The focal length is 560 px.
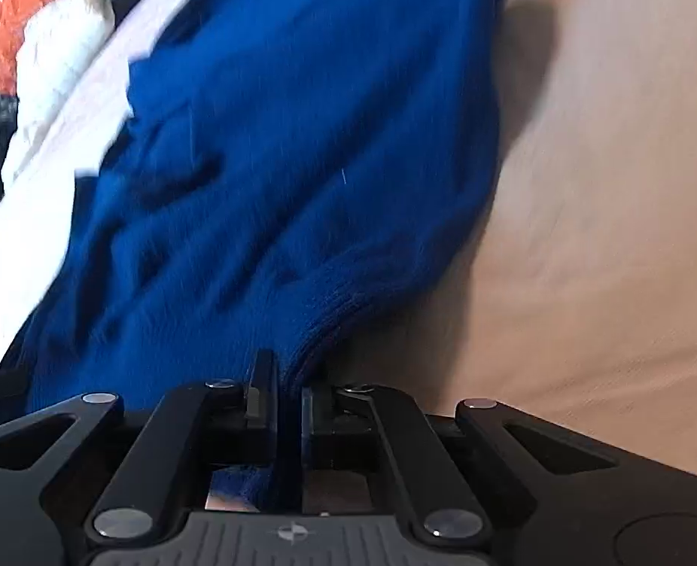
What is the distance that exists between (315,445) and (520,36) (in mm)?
182

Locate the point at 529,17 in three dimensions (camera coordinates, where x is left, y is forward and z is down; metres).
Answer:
(-0.077, 0.203, -0.106)

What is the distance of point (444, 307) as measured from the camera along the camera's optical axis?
0.542 feet

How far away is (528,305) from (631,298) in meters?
0.03

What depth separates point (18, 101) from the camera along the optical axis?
116.8 cm

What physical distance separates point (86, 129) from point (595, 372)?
717 mm

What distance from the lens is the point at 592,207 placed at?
0.482 feet

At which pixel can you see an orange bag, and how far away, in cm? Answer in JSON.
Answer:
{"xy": [19, 19], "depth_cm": 114.1}

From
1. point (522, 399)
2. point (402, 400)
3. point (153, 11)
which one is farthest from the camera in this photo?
point (153, 11)

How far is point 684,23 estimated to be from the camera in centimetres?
14.7

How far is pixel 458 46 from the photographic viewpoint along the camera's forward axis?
19.8 cm

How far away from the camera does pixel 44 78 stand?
1003mm

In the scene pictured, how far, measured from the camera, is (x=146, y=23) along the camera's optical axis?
824mm

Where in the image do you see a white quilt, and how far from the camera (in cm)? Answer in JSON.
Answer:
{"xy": [48, 77], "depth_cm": 100.0}

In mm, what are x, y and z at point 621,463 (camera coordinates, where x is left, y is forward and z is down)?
(-39, 70, 26)

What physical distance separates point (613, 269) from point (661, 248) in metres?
0.01

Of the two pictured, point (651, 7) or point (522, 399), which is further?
point (651, 7)

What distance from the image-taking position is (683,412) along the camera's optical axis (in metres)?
0.11

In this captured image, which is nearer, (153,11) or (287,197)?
(287,197)
